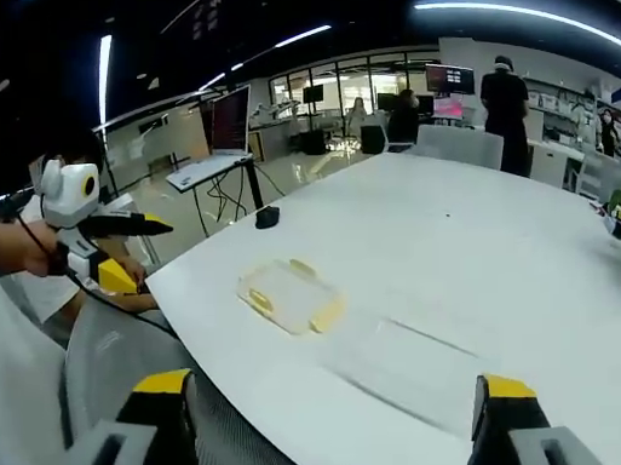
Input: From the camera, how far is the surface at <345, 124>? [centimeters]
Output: 512 centimeters
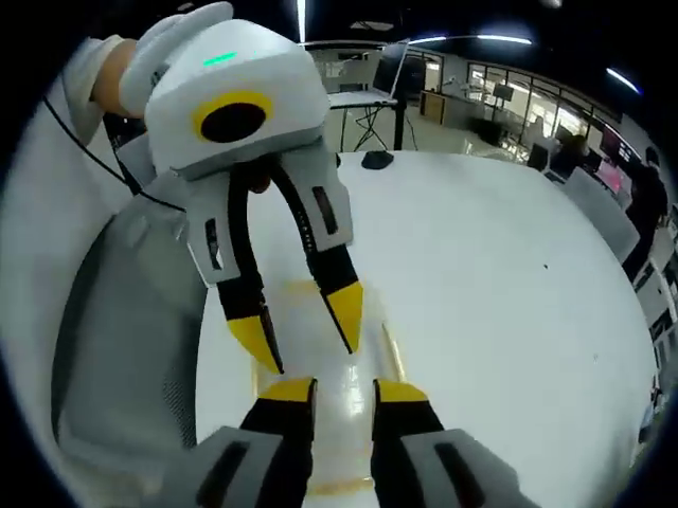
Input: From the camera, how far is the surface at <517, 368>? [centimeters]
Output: 19 centimeters
